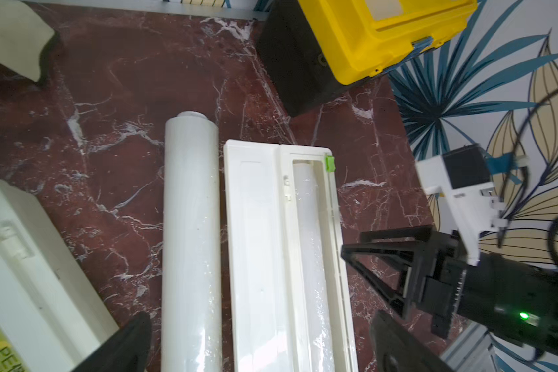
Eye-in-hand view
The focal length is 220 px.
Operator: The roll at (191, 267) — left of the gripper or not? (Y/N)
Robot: Y
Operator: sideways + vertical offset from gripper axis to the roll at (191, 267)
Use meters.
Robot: 0.075 left, 0.090 down
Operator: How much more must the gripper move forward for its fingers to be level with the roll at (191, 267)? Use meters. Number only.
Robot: 0.122
